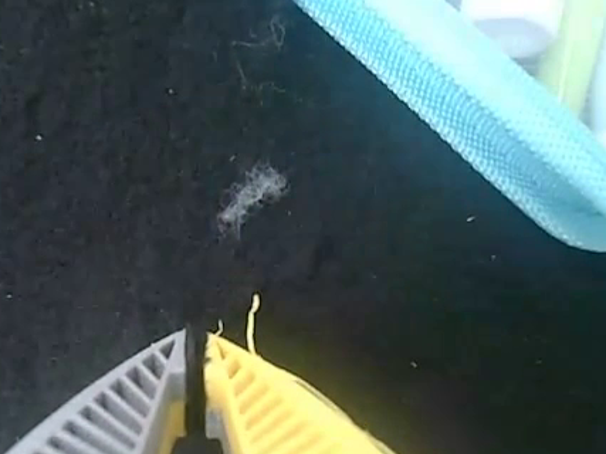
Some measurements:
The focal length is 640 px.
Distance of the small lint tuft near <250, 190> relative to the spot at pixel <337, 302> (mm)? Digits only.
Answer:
34
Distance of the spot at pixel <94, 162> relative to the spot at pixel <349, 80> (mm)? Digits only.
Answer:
65
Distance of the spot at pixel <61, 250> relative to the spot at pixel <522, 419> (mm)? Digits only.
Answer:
113
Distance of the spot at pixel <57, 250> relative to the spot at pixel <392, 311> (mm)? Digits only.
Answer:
80
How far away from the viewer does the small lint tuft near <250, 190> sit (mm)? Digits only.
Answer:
154
